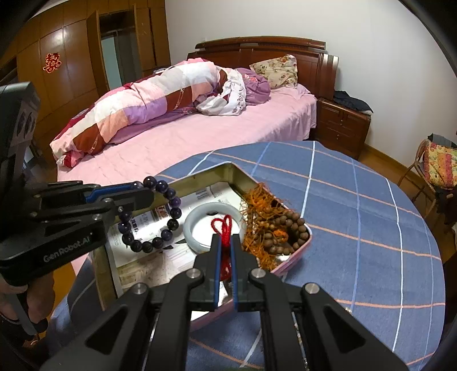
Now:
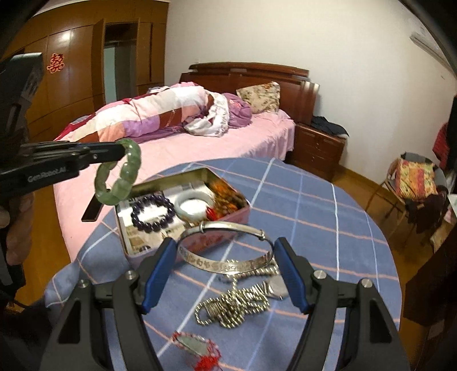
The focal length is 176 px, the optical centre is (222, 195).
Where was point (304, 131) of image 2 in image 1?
[327, 107]
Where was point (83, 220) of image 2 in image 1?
hidden
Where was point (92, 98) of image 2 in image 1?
[96, 90]
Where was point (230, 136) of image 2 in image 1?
[250, 114]
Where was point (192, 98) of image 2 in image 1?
[203, 75]
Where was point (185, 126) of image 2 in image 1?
[197, 106]
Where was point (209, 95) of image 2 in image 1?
[221, 70]
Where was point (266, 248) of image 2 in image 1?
hidden
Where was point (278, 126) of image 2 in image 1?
[300, 102]
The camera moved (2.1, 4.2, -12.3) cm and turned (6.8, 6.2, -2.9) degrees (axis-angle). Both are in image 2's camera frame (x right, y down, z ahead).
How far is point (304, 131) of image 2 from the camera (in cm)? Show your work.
Same point in image 1: (327, 107)
Lens distortion: too large to triangulate
Depth ≈ 151.7 cm
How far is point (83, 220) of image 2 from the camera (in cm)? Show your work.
Same point in image 1: hidden, so can't triangulate
Depth ≈ 44.6 cm
